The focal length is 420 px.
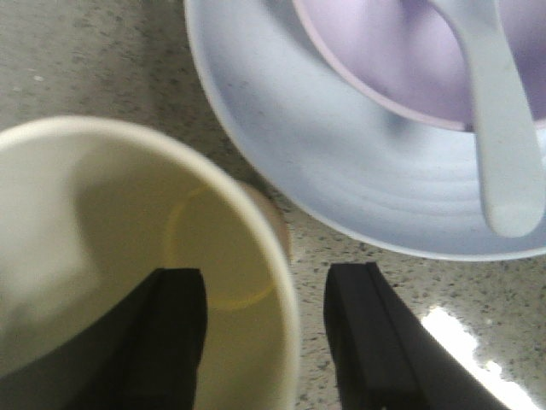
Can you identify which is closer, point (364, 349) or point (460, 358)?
point (364, 349)

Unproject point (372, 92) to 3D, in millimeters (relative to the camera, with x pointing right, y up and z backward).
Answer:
(39, 34, -151)

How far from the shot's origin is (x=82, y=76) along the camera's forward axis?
9.34 inches

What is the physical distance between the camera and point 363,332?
0.085m

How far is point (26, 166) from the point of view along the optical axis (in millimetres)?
109

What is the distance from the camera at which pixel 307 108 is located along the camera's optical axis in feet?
0.666

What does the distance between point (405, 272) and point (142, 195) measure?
0.437ft

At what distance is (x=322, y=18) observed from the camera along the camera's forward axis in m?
0.168

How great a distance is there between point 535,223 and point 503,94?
4.1 cm

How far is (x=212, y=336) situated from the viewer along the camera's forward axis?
0.154m

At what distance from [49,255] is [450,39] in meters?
0.182

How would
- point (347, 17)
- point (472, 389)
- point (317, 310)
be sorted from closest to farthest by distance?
point (472, 389)
point (347, 17)
point (317, 310)

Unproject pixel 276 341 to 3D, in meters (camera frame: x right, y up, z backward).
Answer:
(0.004, -0.040, -0.110)

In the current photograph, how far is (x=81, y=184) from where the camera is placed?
0.416ft

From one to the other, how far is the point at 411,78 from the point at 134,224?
0.133 metres

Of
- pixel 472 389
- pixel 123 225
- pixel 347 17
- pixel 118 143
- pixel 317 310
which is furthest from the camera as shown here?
pixel 317 310

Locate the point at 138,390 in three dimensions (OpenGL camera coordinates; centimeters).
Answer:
(-1.9, -3.1, -6.4)

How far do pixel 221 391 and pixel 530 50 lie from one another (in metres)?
0.169

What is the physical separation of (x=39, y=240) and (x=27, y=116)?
0.148 meters

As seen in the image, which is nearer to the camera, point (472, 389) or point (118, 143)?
point (472, 389)

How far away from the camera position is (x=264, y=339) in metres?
0.128

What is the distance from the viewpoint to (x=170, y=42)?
226 millimetres
